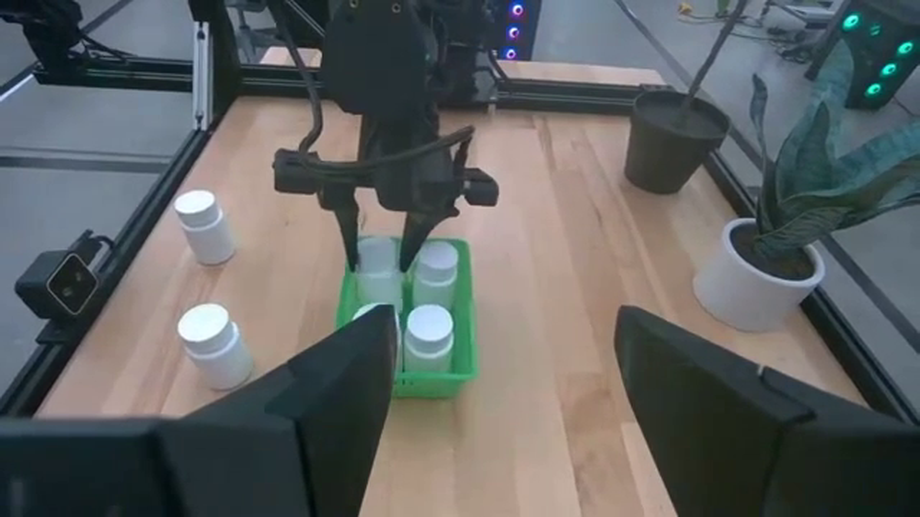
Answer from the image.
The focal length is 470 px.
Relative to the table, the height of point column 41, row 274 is 5.9 cm.
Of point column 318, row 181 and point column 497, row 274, point column 497, row 274 is lower.
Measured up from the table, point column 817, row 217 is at 14.5 cm.
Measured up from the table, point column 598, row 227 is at 0.0 cm.
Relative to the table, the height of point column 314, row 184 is 15.6 cm.
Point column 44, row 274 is 5.9 cm above the table.
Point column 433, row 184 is 17.5 cm above the table.
